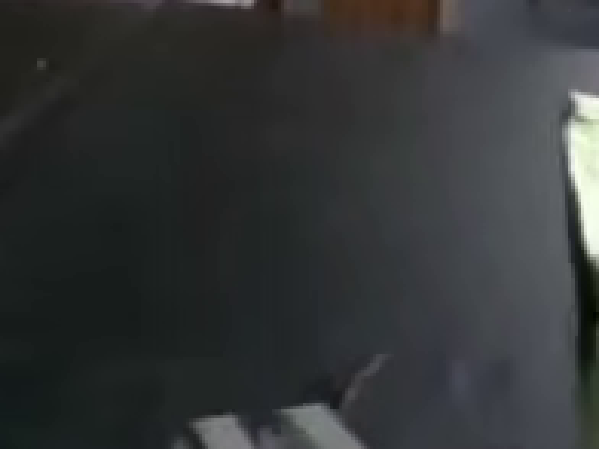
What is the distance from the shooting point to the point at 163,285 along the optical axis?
339 mm

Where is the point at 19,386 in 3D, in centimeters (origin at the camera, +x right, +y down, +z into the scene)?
(-7.2, 4.2, 29.5)

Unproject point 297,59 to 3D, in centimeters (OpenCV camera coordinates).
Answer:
(0.1, -8.3, 51.2)

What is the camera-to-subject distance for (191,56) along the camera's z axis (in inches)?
20.03

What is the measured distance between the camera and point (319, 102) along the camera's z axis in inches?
18.46

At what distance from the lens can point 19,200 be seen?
384mm

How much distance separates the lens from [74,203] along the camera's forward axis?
0.383 meters

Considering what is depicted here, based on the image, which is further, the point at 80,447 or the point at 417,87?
the point at 417,87

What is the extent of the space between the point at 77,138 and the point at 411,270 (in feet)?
0.508

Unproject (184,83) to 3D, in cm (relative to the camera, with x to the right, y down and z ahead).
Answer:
(-5.0, -6.5, 48.0)

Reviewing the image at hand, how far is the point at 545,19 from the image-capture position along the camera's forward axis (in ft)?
10.230

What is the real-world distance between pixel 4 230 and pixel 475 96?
224mm

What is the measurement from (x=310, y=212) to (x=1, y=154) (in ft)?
0.397

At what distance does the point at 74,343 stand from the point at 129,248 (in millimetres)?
53

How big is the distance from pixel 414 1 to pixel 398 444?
81.5cm

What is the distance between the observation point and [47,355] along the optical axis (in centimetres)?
30.7

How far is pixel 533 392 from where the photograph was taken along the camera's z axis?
293 mm

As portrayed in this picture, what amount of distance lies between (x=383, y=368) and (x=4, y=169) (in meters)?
0.177

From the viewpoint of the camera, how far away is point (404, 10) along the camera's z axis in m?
1.050
